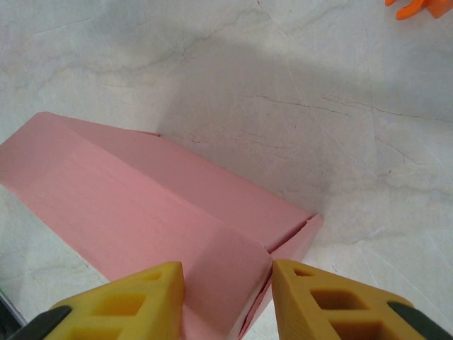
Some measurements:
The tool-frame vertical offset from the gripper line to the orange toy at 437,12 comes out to 0.083 metres up.
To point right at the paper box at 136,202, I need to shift 0.038 metres left and 0.010 metres up.
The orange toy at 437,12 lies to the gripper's right.
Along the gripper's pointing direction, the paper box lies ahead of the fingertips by 0.030 metres.
